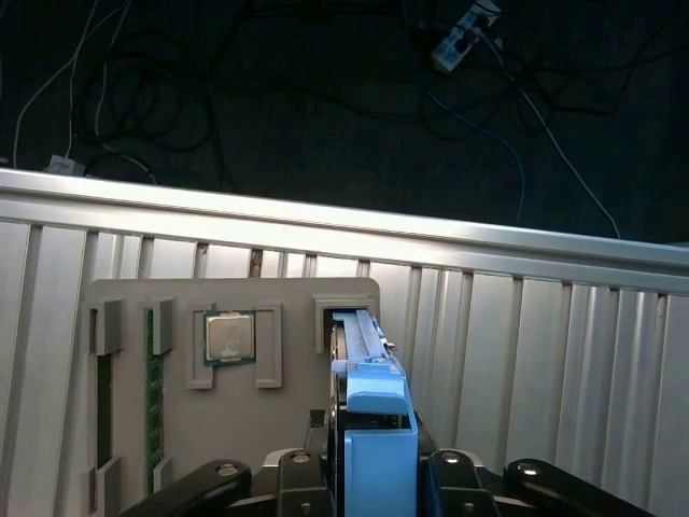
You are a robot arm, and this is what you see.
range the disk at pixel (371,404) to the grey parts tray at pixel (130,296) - 23.6 cm
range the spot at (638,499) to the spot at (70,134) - 135.8 cm
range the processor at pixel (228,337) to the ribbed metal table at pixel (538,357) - 23.3 cm
